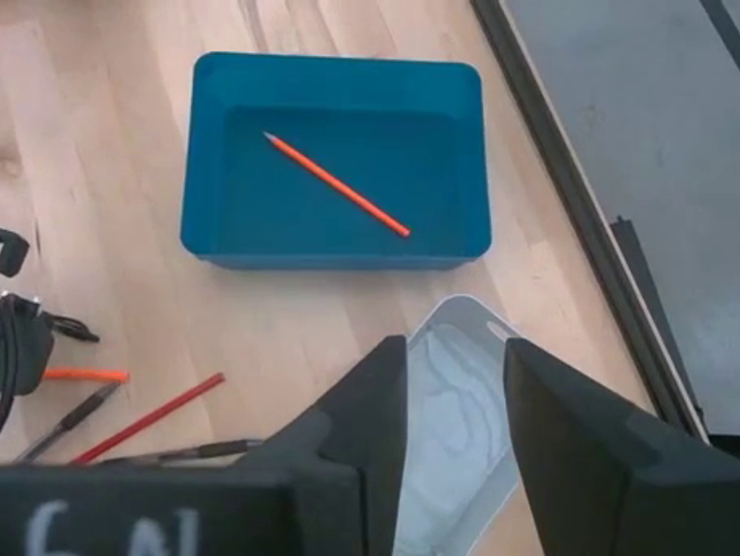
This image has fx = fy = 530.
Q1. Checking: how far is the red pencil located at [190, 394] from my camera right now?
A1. 44.7 cm

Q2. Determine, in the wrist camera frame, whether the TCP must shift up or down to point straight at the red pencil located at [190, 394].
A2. down

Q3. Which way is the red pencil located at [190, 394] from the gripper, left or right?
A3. left

